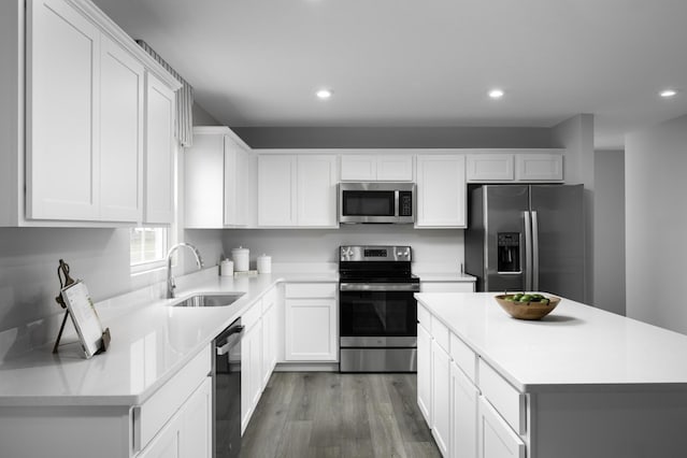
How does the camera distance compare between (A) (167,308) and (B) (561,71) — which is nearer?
(A) (167,308)

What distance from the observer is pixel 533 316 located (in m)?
2.16

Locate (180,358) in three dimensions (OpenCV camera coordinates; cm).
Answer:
(-57, 45, 156)

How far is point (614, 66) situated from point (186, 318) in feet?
10.6

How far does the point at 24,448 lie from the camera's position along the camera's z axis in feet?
4.10

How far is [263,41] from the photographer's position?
2.68m

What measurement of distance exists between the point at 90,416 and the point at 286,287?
3006 millimetres

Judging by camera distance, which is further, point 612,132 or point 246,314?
point 612,132

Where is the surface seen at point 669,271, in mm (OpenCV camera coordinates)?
(3593, 468, 4946)

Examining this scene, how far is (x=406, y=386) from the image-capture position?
3875 mm

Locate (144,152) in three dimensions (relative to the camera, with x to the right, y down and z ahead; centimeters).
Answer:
(-90, -35, 202)

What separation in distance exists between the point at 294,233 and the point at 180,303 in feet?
6.97

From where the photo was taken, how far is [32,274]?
5.80 ft

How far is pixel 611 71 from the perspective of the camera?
325cm

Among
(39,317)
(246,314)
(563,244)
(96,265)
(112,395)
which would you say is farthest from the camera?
(563,244)

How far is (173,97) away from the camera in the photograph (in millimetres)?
2397

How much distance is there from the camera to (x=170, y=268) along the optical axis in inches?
113

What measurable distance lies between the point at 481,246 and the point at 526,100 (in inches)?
54.0

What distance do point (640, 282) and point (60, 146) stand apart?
6.18 metres

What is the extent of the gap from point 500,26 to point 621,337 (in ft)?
5.66

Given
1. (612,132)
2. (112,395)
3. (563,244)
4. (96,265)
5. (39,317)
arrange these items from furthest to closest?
1. (612,132)
2. (563,244)
3. (96,265)
4. (39,317)
5. (112,395)

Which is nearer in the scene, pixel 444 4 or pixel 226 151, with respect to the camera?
pixel 444 4

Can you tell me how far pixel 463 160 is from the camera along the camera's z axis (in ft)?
14.9
